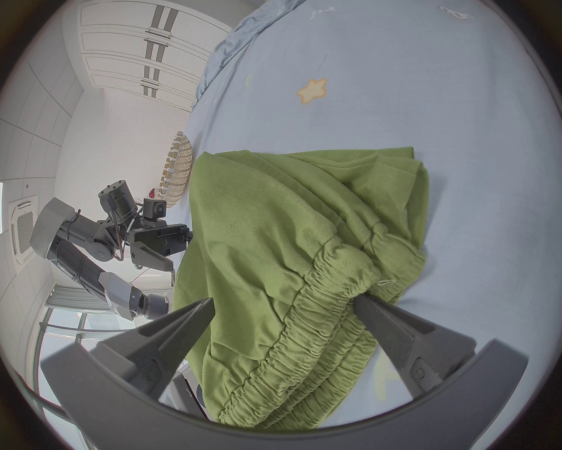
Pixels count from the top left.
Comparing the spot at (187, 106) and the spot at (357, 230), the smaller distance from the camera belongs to the spot at (357, 230).
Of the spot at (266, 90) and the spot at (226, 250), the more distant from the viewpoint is the spot at (266, 90).
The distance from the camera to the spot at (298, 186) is 10 cm.
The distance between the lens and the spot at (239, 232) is 10 cm.
